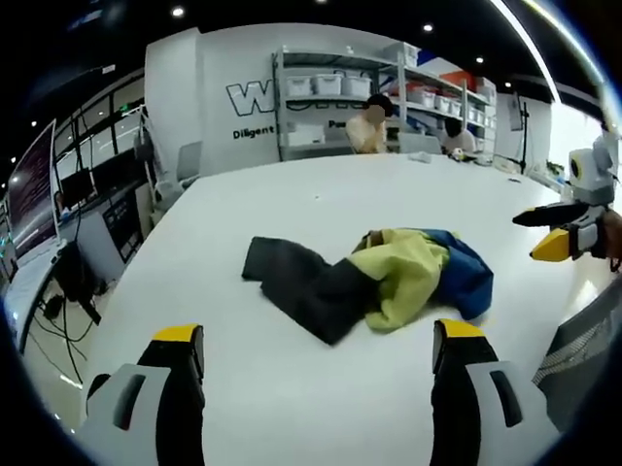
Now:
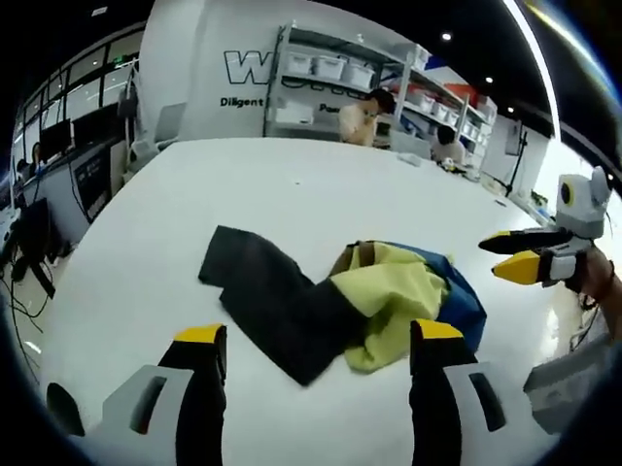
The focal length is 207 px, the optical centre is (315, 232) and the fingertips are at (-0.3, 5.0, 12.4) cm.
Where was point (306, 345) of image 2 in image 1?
[329, 313]
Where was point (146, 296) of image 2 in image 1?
[196, 297]
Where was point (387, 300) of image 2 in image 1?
[392, 266]
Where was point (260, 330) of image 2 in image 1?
[293, 305]
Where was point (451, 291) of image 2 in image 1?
[451, 256]
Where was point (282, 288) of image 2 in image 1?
[309, 274]
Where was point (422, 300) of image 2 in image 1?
[420, 261]
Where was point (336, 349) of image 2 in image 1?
[357, 314]
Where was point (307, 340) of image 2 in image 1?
[330, 308]
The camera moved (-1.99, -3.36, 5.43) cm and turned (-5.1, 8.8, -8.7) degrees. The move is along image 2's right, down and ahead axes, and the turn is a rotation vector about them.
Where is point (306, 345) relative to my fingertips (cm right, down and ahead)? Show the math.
Same point in image 1: (329, 313)
Lens distortion: too large to triangulate
Depth ≈ 15.8 cm
Right of the camera ≈ -0.8 cm
Down from the camera ≈ 9.7 cm
From the fingertips = (right, down, depth) - fingertips = (-0.8, 9.7, 15.8) - (-0.3, 5.0, 12.4) = (-0.5, 4.7, 3.4) cm
Would closing now pinch that exact spot? no
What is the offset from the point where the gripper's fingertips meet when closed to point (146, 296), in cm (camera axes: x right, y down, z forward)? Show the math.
Same point in image 1: (196, 297)
Lens distortion: too large to triangulate
Depth ≈ 17.2 cm
Right of the camera ≈ -19.8 cm
Down from the camera ≈ 7.5 cm
From the fingertips = (right, down, depth) - fingertips = (-19.8, 7.5, 17.2) - (-0.3, 5.0, 12.4) = (-19.5, 2.5, 4.8) cm
Would closing now pinch that exact spot? no
